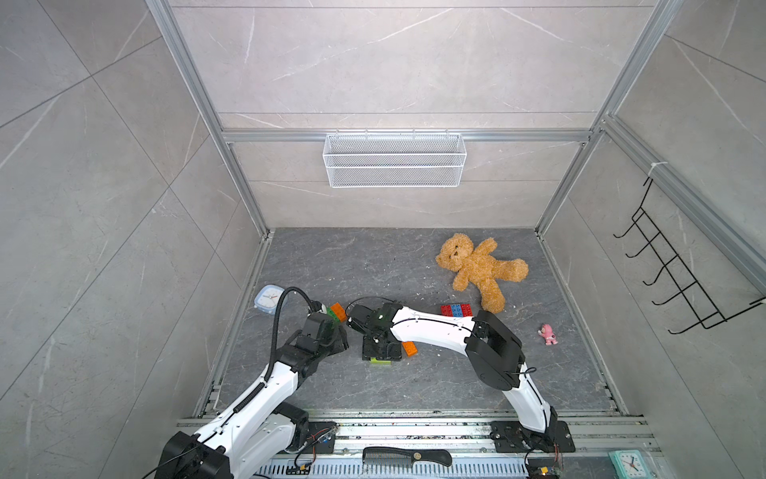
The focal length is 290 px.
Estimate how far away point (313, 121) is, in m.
0.910
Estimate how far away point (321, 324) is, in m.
0.659
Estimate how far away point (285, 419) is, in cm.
63.8
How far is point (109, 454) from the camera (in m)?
0.589
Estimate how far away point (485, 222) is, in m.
1.239
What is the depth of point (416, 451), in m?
0.731
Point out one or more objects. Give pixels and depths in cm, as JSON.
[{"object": "pink small toy", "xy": [545, 330], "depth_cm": 91.6}, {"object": "black comb", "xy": [372, 454], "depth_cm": 72.7}, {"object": "white wire mesh basket", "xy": [434, 163], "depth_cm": 90.0}]
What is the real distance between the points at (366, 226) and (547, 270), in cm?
73.8
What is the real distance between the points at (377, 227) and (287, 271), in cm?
40.2
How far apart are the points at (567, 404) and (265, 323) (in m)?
0.937
